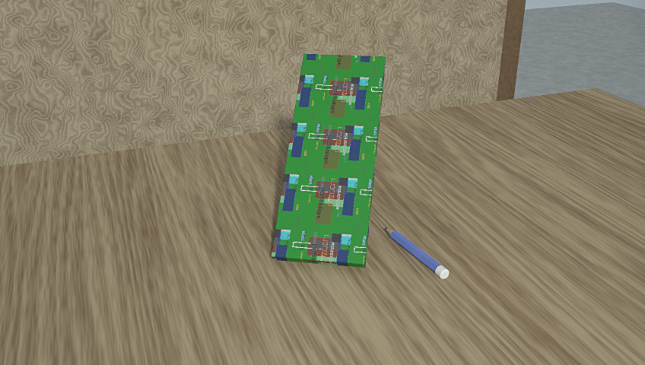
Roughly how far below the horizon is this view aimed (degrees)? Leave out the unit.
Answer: 25
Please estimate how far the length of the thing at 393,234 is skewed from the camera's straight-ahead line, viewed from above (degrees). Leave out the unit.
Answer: 28
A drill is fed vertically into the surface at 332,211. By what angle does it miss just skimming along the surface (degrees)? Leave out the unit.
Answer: 49
